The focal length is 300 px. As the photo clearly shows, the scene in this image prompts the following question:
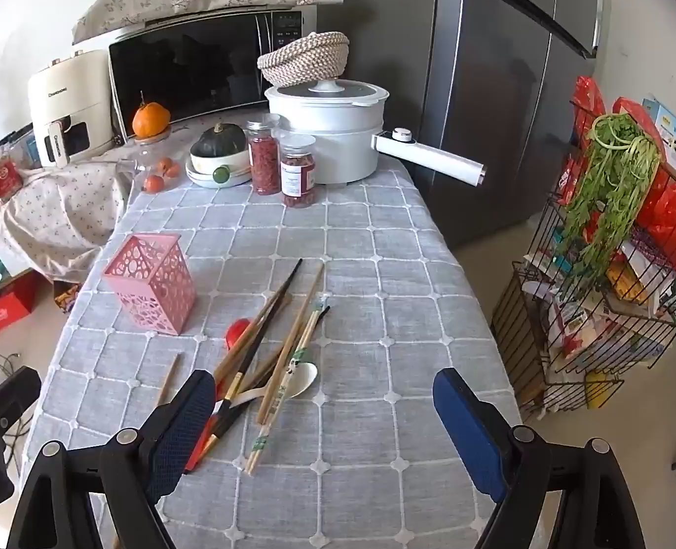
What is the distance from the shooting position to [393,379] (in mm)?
298

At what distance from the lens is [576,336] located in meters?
0.354

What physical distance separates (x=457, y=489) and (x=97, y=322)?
1.563 ft

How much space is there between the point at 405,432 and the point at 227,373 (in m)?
0.188

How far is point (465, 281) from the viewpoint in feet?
1.352

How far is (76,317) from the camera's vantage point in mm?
321

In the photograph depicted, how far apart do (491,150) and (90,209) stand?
1.034 m

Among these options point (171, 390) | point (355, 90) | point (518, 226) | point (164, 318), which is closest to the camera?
point (171, 390)

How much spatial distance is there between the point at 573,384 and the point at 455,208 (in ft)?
1.758

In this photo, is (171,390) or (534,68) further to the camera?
(534,68)

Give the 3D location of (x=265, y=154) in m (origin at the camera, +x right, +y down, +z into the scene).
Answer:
(-0.123, -0.209, 0.487)

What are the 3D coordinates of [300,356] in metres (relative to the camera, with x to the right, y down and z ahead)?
(-0.038, 0.083, 0.298)

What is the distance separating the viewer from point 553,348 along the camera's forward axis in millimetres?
412

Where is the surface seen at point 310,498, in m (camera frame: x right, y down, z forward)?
(-0.022, 0.190, 0.206)

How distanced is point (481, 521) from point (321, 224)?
455 mm

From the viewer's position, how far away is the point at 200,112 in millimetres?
586

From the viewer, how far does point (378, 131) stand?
518 millimetres

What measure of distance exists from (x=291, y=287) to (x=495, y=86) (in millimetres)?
647

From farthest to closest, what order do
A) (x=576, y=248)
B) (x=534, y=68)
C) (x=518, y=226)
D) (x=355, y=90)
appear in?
(x=518, y=226), (x=534, y=68), (x=355, y=90), (x=576, y=248)

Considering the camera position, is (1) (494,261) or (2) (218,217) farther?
(1) (494,261)

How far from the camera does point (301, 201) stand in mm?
507

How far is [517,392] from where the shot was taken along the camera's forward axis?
49.5 cm

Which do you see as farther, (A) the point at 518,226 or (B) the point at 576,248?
(A) the point at 518,226
